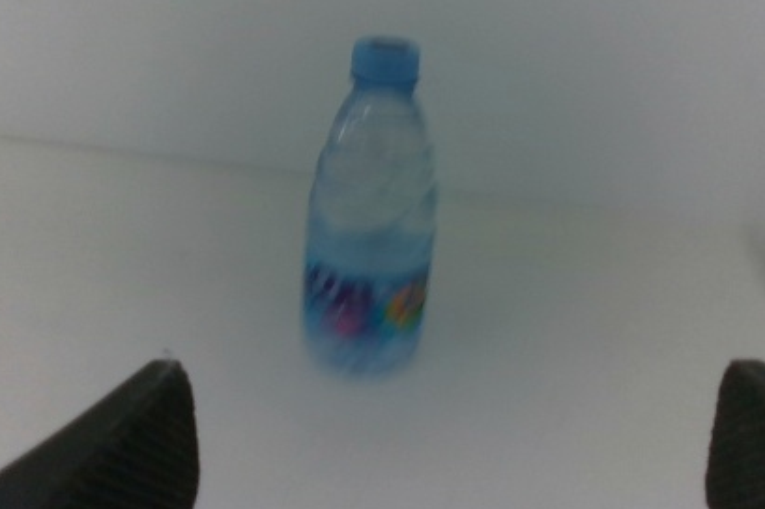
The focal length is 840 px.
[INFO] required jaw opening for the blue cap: 1 in
